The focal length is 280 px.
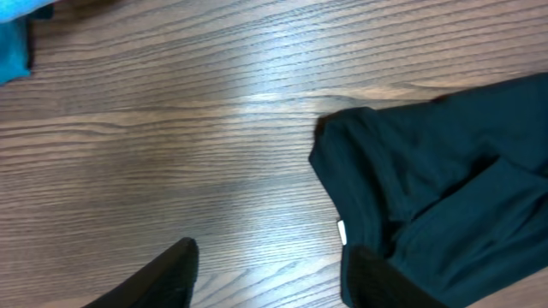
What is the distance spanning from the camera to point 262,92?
23.4 cm

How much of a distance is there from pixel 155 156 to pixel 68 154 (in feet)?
0.22

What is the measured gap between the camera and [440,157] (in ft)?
0.88

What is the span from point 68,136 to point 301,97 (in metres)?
0.19

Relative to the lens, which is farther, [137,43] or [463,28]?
[463,28]

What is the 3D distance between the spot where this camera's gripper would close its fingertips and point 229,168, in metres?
0.16

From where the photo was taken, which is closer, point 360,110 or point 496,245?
point 360,110

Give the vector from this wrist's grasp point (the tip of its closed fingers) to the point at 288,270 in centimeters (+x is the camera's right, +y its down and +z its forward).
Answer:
(1.5, 8.3, 18.3)

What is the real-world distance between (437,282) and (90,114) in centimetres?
37.0

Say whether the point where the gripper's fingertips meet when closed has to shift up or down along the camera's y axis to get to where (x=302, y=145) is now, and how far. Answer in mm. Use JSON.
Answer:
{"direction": "up", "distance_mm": 42}

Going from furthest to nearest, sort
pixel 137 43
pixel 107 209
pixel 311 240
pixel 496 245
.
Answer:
pixel 496 245 > pixel 311 240 > pixel 107 209 > pixel 137 43

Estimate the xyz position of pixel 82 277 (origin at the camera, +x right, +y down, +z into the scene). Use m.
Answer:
(-0.173, 0.111, 0.247)

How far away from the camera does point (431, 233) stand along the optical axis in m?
0.28

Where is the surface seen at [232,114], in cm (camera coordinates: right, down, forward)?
(-3.6, -3.4, 23.5)

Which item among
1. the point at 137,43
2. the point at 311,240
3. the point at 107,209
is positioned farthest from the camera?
the point at 311,240

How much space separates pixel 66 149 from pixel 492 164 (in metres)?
0.38

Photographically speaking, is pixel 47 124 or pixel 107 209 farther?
pixel 107 209

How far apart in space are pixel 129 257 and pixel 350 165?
21.7 centimetres

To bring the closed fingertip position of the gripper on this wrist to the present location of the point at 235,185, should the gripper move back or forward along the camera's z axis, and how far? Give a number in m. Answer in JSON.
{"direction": "forward", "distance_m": 0.154}

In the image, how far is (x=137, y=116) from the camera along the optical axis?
0.734 ft

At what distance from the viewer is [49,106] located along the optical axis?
0.696 ft

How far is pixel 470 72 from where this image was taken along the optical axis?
0.847 feet

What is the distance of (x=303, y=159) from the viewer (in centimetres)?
25.3

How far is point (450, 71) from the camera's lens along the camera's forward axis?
10.04 inches

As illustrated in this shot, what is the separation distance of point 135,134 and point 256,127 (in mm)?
99

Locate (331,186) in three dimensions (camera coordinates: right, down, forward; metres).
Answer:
(0.053, 0.029, 0.260)

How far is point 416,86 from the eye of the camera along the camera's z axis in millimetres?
254
